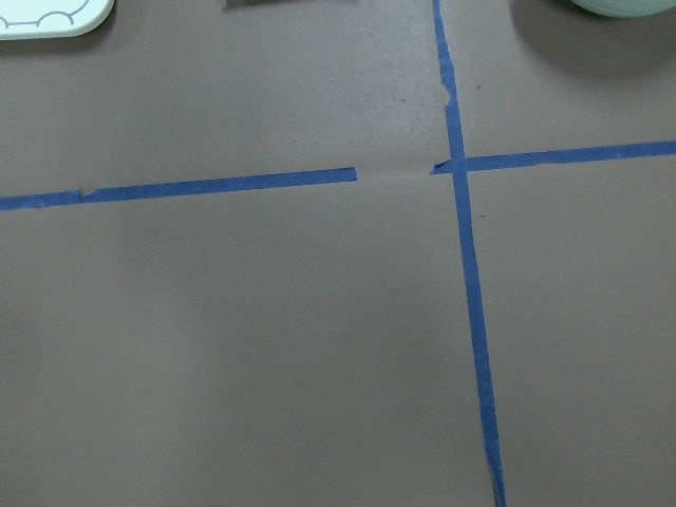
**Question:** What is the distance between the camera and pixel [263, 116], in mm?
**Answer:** 352 millimeters

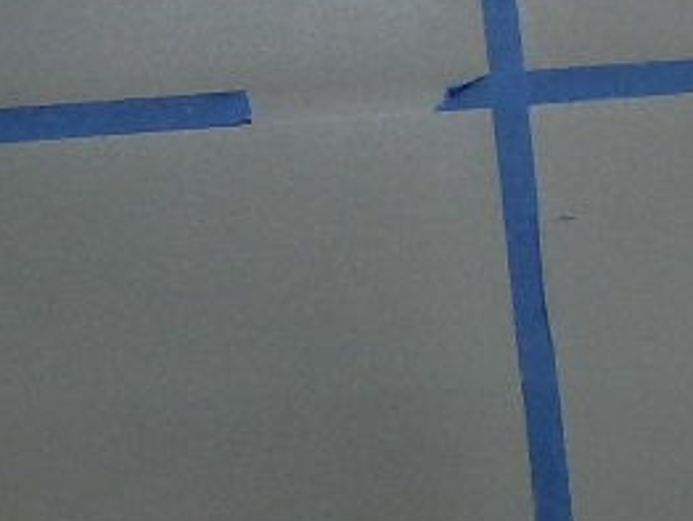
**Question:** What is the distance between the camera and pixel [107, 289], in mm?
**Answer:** 327 millimeters

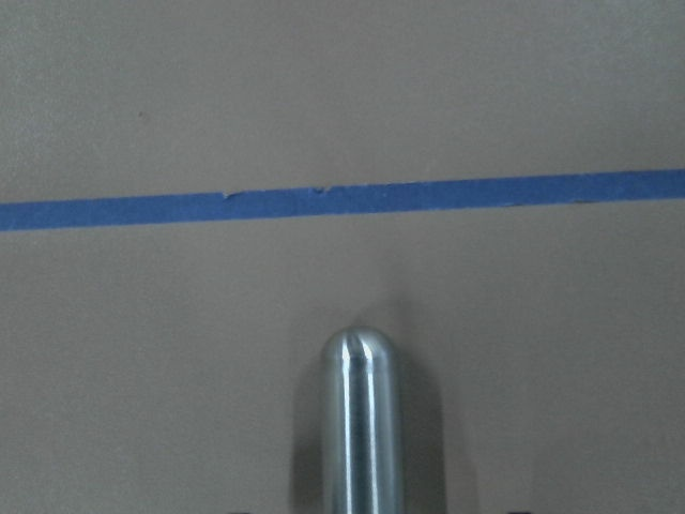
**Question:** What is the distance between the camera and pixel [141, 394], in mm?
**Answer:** 163 millimeters

